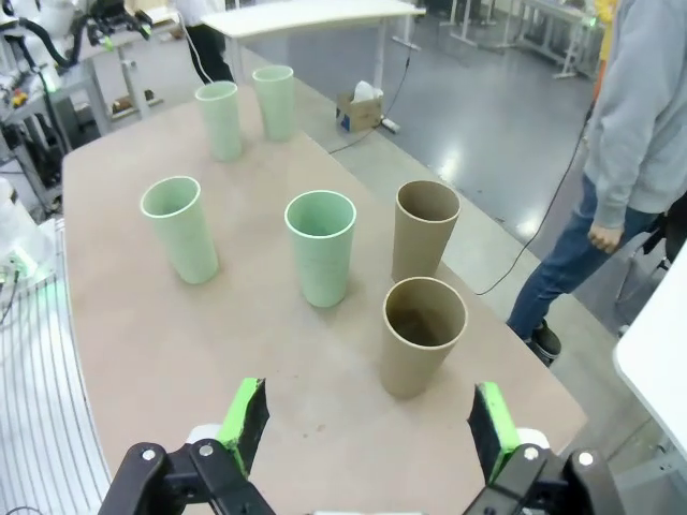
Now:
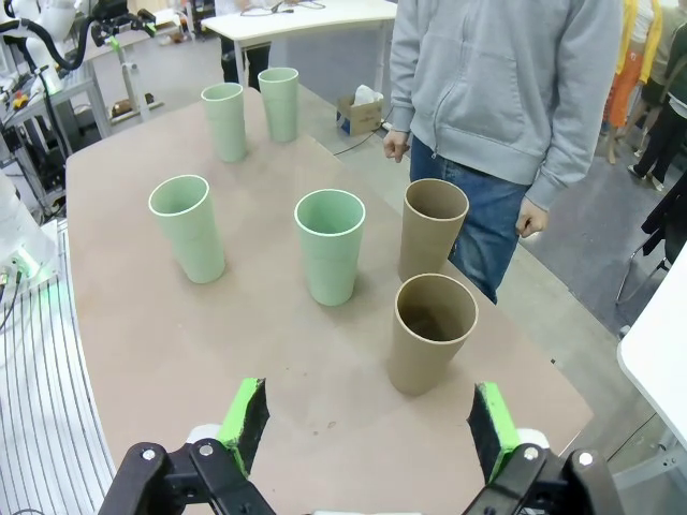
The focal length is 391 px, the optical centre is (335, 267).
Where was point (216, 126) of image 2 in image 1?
[211, 125]
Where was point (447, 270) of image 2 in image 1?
[438, 273]
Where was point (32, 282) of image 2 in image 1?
[30, 281]
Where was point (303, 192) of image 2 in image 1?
[294, 193]
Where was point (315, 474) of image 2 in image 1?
[304, 476]
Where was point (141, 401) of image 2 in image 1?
[134, 401]
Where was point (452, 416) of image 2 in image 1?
[444, 419]
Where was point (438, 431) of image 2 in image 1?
[428, 435]
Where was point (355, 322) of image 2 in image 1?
[347, 324]
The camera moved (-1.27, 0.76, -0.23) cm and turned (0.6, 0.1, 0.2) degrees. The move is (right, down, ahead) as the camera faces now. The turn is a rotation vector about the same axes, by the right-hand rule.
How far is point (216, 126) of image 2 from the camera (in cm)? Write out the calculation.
In image 1: (211, 125)
Lens distortion: too large to triangulate
Depth by eye ≈ 78.5 cm
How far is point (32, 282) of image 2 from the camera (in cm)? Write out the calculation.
In image 1: (30, 281)
Lens distortion: too large to triangulate
Depth by eye ≈ 79.3 cm
